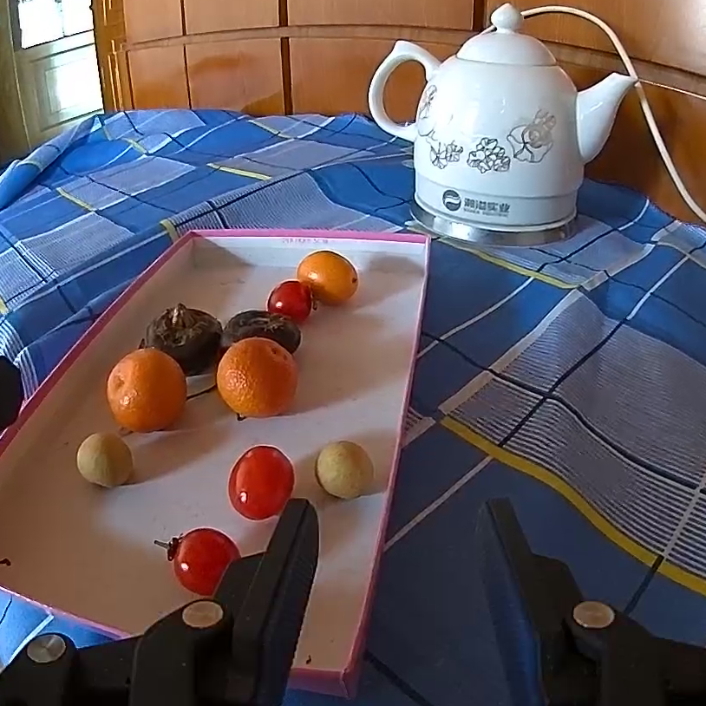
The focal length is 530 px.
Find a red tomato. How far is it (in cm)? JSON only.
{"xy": [260, 479], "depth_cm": 19.9}
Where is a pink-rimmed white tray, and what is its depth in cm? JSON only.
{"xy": [62, 542], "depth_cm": 19.5}
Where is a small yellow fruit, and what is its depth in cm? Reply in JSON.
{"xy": [101, 460], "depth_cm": 21.0}
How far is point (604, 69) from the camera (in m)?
0.461
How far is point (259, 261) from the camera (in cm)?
38.6
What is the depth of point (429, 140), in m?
0.405
